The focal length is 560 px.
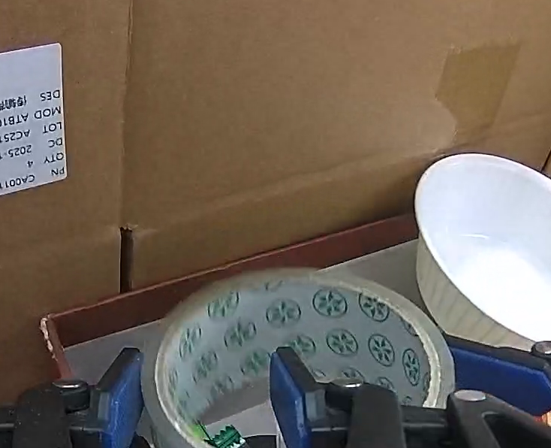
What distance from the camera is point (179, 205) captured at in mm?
182

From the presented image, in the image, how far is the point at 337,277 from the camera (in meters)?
0.179

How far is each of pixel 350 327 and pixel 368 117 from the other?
3.40 inches

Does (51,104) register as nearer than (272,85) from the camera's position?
Yes

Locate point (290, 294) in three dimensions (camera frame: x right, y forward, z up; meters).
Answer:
(0.005, 0.180, -0.023)

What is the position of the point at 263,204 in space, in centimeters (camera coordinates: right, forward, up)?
(-0.4, 21.0, 0.7)

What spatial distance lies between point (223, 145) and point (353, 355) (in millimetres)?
80

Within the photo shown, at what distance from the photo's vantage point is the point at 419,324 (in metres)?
0.161

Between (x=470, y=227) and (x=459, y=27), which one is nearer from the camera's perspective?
(x=459, y=27)

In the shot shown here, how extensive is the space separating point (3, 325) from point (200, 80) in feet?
0.333

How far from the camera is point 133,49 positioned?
0.449 ft

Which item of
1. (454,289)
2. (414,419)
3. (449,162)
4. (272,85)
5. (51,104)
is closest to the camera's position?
(414,419)

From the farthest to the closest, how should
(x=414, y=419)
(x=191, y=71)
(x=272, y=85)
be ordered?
(x=272, y=85), (x=191, y=71), (x=414, y=419)

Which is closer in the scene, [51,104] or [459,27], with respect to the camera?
[51,104]

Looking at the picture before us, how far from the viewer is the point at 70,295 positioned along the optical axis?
177 millimetres

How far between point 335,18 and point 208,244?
0.302ft

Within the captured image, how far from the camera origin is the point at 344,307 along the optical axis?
0.582 feet

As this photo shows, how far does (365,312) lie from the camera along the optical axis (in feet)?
0.568

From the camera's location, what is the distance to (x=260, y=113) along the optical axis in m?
0.180

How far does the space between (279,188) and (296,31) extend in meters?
0.063

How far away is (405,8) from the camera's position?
7.50 inches

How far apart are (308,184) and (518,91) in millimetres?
158

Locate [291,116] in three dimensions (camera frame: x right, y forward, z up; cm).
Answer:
(0.6, 18.9, 3.7)
